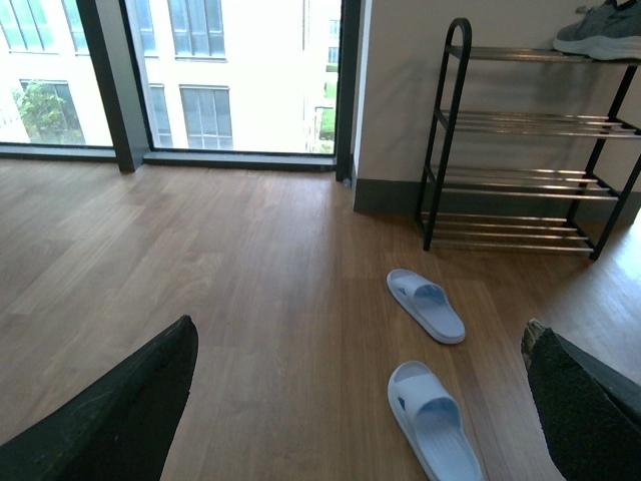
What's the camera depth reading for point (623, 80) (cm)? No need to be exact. roughly 96 centimeters
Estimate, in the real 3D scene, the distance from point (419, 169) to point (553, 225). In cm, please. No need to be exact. roughly 43 centimeters
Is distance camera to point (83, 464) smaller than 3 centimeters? no
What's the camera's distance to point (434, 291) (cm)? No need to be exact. roughly 84 centimeters
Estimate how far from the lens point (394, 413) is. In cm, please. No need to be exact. roughly 64 centimeters
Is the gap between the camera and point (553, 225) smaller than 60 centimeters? no
